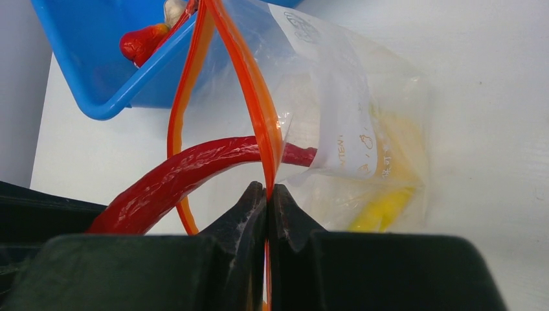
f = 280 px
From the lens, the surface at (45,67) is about 55 cm away.
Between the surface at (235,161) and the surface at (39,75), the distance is 61 cm.
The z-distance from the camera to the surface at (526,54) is 28 cm.
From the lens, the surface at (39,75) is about 54 cm away.
